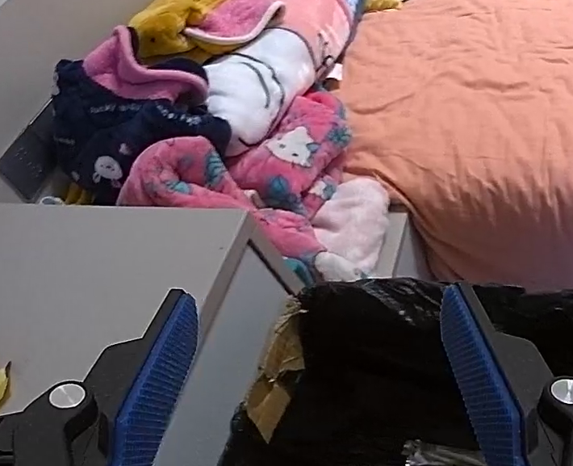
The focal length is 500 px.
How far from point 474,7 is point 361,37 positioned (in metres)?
0.268

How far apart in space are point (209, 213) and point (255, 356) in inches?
5.20

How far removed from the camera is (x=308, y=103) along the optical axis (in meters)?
0.810

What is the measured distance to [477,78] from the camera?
2.671 feet

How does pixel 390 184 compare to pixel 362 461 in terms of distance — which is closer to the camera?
pixel 362 461

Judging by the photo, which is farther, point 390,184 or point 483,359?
point 390,184

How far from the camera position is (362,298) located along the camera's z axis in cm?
43.2

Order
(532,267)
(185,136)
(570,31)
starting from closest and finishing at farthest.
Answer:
(185,136)
(532,267)
(570,31)

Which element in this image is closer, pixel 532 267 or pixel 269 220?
pixel 269 220

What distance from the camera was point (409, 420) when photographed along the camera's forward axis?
1.662 feet

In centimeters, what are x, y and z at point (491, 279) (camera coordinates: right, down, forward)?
(34.2, 8.5, 78.2)

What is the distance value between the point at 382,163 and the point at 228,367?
48.8cm

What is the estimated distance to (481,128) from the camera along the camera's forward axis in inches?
29.30

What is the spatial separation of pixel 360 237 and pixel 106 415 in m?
0.640

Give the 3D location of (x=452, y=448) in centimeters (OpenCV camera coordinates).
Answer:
(17.2, 23.6, 47.7)

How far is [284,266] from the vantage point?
0.464 meters

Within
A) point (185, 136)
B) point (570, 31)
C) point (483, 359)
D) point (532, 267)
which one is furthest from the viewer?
point (570, 31)

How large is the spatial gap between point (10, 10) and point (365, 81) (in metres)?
0.678

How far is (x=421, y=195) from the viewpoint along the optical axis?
0.745m

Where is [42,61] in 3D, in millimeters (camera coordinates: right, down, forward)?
(-417, -274, 727)

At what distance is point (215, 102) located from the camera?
703 millimetres

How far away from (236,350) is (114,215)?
0.663 feet

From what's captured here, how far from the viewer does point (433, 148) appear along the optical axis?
2.488 ft
